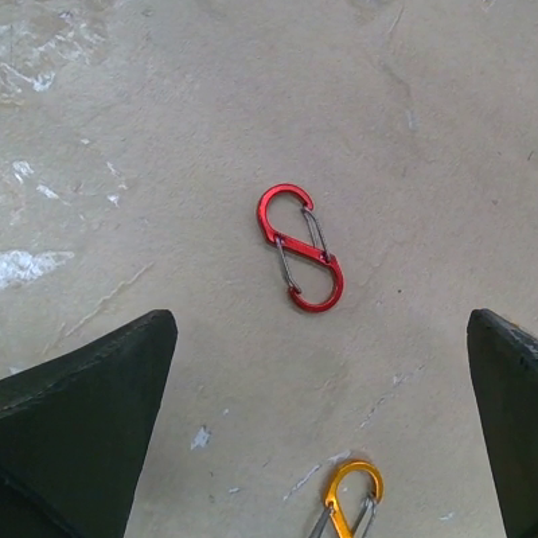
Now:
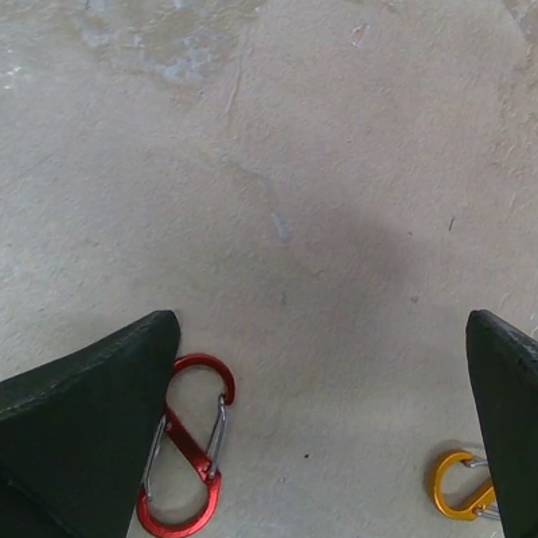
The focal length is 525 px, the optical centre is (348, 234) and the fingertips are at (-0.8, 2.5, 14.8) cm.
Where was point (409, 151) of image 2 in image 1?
[508, 94]
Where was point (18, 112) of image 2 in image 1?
out of view
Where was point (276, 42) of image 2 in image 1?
out of view
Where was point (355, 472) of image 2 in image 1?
[431, 315]
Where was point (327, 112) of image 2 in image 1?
[456, 51]
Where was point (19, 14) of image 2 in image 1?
out of view
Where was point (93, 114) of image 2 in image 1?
[303, 10]
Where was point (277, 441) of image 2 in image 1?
[381, 273]
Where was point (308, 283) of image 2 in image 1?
[423, 166]
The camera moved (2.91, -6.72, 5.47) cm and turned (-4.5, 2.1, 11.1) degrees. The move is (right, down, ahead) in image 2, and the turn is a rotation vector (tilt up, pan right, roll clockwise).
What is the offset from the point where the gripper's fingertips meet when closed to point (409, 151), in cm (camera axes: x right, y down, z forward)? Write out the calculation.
In image 1: (508, 94)
Lens distortion: small
Corrected for the turn = (508, 94) rotated by (4.5, -2.1, -11.1) degrees = (457, 23)
Disparity in y = 23 - 151 = -128 px
Pixels from centre = 23 - 234 = -211 px
Depth = (focal length · move down - pixels from centre · move ahead) / disparity = (525 · (-6.72) - (-211) · 5.47) / (-128) = (-3528 - (-1154.17)) / (-128) = -2373.83 / (-128) = 18.5 cm
Right of the camera = (x - centre x) · depth / focal length = (409 - 348) · 18.5 / 525 = 2.1 cm
Down from the camera = (y - centre y) · depth / focal length = (151 - 234) · 18.5 / 525 = -2.9 cm
From the fingertips = (right, down, depth) - fingertips = (2.1, -2.9, 18.5) - (-0.8, 2.5, 14.8) = (2.9, -5.4, 3.7) cm
Between the fingers? no
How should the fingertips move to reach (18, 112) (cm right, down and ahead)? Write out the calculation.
In image 1: out of view, so can't triangulate
Depth ≈ 14.3 cm
Right of the camera = (x - centre x) · depth / focal length = (18 - 348) · 14.3 / 525 = -9.0 cm
Down from the camera = (y - centre y) · depth / focal length = (112 - 234) · 14.3 / 525 = -3.3 cm
From the fingertips = (right, down, depth) - fingertips = (-9.0, -3.3, 14.3) - (-0.8, 2.5, 14.8) = (-8.2, -5.8, -0.5) cm
Between the fingers? no
